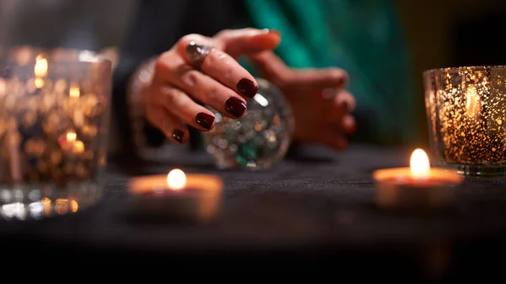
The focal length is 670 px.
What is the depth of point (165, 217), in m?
0.301
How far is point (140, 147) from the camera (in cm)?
67.4
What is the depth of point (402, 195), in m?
0.312
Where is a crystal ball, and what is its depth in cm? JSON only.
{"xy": [253, 132], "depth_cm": 47.2}
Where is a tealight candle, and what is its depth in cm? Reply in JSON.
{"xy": [178, 195], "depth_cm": 29.9}
